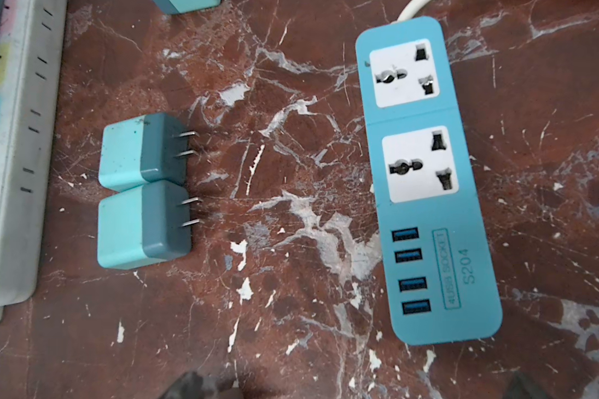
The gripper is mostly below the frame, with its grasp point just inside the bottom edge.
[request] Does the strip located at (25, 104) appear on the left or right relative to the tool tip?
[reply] left
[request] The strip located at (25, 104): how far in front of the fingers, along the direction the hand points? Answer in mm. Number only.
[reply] 191
